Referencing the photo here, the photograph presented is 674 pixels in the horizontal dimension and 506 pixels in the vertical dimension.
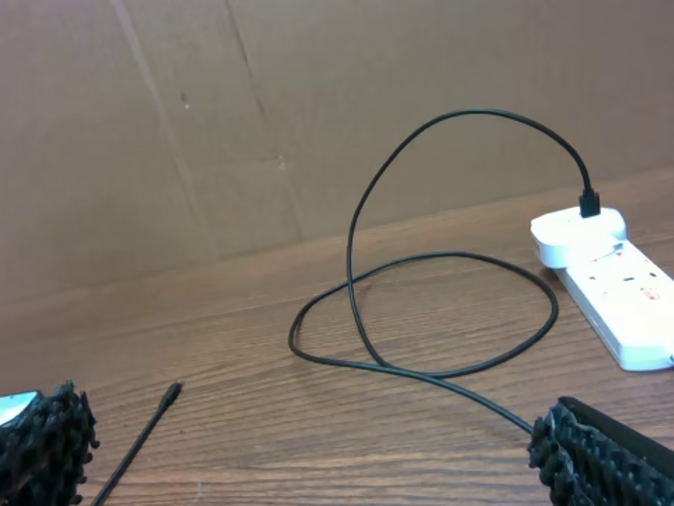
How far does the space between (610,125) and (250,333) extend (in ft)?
1.590

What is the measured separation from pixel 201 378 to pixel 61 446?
0.371 metres

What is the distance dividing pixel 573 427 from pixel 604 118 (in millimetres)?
566

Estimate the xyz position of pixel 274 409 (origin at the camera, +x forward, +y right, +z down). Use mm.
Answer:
(369, -51, 127)

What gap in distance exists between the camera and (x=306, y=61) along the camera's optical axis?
0.556 meters

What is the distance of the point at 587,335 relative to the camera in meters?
0.347

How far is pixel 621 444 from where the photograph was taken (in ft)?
0.246

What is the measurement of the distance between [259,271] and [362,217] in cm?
16.1

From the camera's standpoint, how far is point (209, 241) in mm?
681

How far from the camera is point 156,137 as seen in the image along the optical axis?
0.622m

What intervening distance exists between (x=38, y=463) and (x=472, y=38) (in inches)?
22.41

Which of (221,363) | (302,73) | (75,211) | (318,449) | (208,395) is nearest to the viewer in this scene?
(318,449)

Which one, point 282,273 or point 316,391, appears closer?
point 316,391

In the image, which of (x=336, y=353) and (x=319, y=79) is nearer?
(x=336, y=353)

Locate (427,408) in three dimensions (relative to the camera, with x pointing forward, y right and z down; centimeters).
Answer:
(32.8, 6.5, 11.1)

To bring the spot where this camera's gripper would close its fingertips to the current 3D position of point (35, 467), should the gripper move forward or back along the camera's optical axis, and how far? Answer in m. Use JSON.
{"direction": "back", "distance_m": 0.021}

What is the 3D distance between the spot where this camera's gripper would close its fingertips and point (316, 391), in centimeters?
29.0

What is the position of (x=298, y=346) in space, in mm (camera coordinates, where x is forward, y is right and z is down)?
(437, -37, 89)

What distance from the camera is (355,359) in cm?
39.7

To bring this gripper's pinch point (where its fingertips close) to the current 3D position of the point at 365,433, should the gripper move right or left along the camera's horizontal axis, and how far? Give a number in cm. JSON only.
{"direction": "right", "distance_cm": 2.2}

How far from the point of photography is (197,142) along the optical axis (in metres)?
0.618

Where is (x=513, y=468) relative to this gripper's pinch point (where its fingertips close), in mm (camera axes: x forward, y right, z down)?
(175, 106, 93)

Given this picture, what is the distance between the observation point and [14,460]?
6.9 centimetres

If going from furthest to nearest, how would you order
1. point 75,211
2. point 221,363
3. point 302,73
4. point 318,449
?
1. point 75,211
2. point 302,73
3. point 221,363
4. point 318,449

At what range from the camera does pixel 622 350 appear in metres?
0.305

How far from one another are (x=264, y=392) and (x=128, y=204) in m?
0.422

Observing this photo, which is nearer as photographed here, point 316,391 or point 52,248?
point 316,391
